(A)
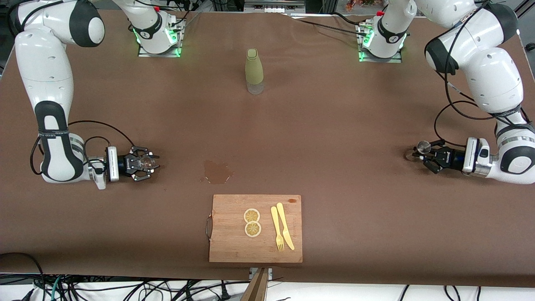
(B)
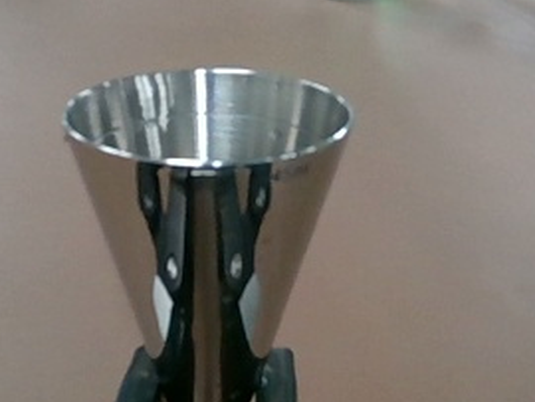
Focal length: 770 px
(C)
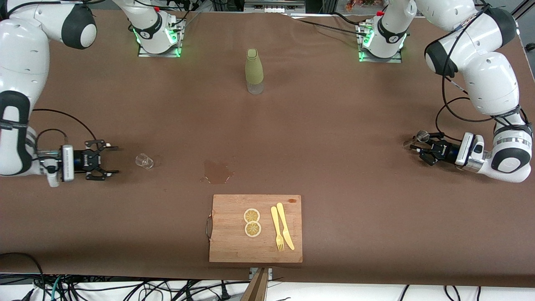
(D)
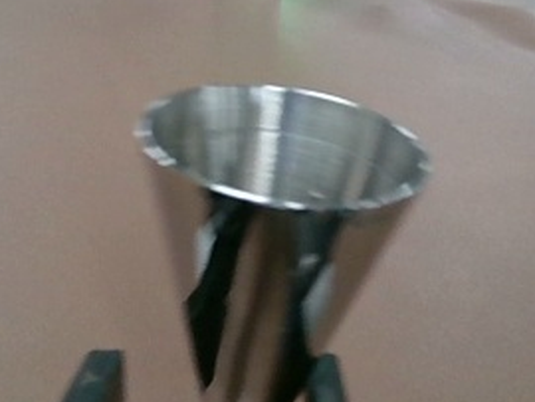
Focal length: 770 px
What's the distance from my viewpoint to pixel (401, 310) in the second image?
~323 mm.
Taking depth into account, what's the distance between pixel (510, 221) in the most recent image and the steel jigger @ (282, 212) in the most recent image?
~291 mm.
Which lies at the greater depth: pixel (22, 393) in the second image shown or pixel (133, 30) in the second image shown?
Pixel (133, 30) in the second image shown.
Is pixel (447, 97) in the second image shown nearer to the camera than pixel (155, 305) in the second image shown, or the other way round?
Pixel (155, 305) in the second image shown.
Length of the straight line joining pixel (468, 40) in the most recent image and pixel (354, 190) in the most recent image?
~594 mm.
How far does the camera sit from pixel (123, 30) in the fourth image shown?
~558 mm.
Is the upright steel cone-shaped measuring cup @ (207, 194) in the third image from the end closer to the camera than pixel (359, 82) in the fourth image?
Yes.
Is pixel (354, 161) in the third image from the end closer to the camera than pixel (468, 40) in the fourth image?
Yes.
